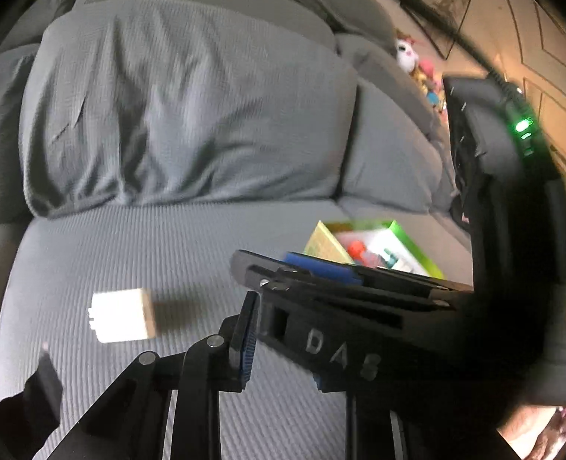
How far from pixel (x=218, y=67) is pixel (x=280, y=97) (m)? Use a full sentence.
Measured in 3D, the distance from pixel (x=280, y=97) to pixel (x=218, y=67) is 0.121 m.
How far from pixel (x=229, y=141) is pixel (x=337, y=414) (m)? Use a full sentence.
Measured in 3D, the distance from pixel (x=337, y=414) to pixel (x=229, y=141) is 0.404 m.
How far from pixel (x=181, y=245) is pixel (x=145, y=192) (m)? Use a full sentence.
Measured in 3D, the distance from pixel (x=145, y=192) to pixel (x=181, y=245) is 0.121 m.
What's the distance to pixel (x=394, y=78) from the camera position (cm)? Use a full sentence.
Seen from the camera, pixel (x=394, y=78) lies at a depth of 65.6 cm.
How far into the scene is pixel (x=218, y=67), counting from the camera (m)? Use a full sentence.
Pixel (x=218, y=67) lies at roughly 0.274 m from the camera.
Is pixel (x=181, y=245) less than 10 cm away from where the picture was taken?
no
